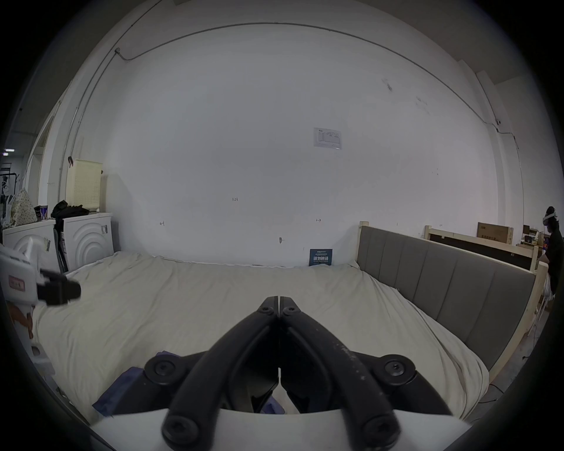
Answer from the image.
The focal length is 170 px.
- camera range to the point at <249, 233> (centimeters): 118.7
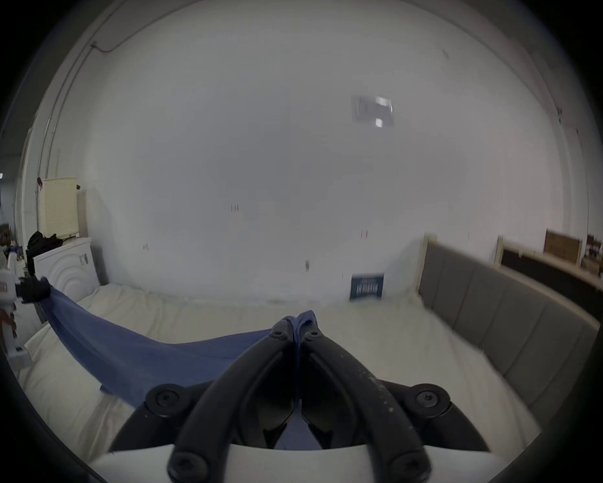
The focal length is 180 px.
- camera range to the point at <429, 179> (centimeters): 78.7
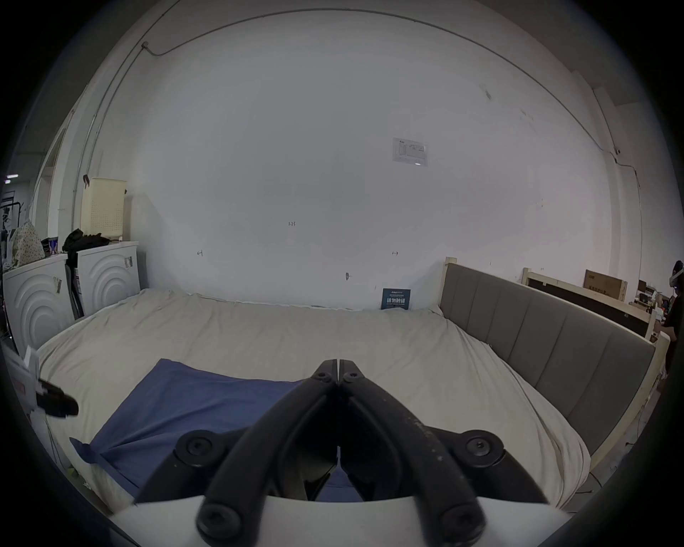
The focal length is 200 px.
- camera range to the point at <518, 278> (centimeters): 121.5
